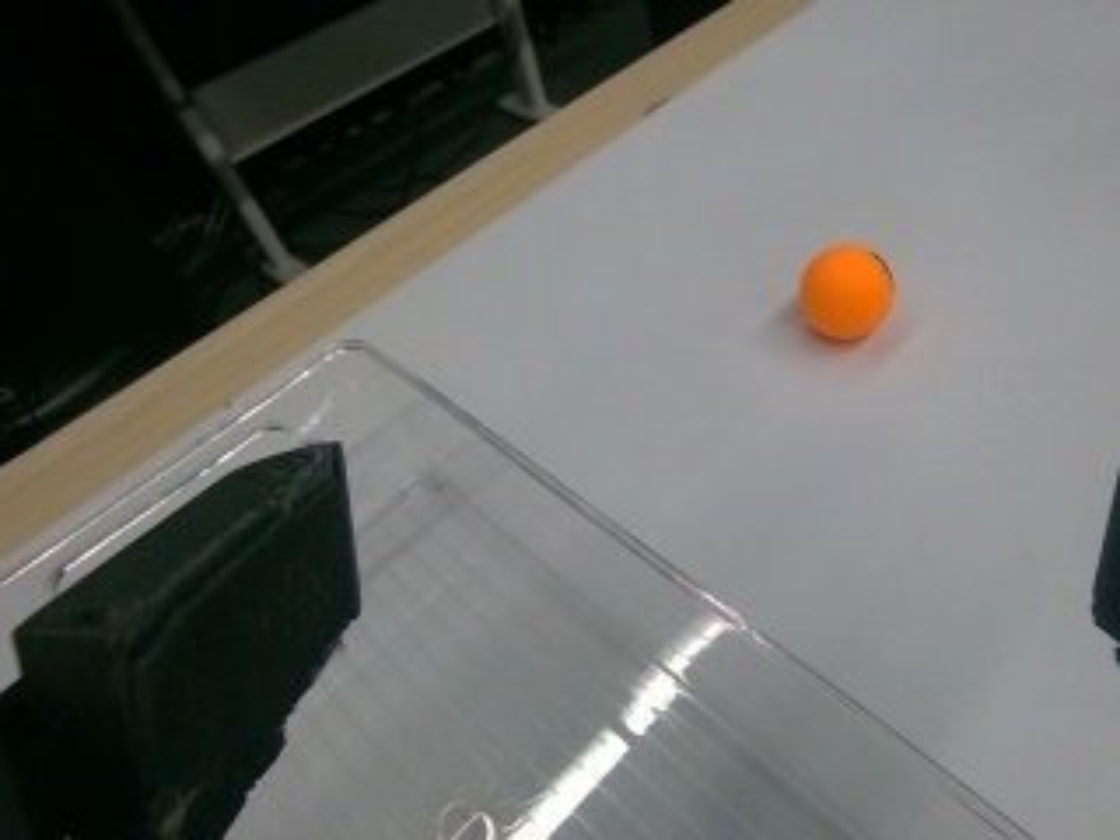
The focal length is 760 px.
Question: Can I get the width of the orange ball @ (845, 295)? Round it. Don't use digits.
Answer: four centimetres

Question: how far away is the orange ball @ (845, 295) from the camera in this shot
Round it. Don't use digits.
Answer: thirty-two centimetres

